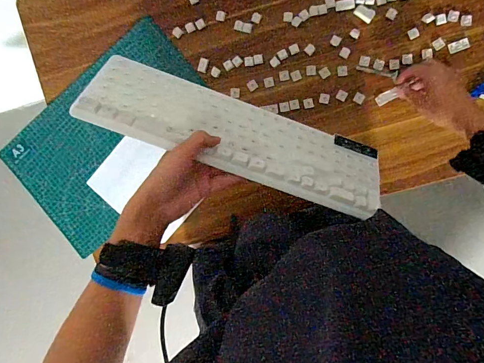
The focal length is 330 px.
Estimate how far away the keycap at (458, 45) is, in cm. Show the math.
Edge pixels: (448, 50), (469, 42)
True size: about 4.3 cm
Size in the image = sqrt((469 - 448)^2 + (50 - 42)^2) = 22 px
Distance from the camera = focal length * true size / size in the image = 330 * 4.3 / 22 = 64.5 cm
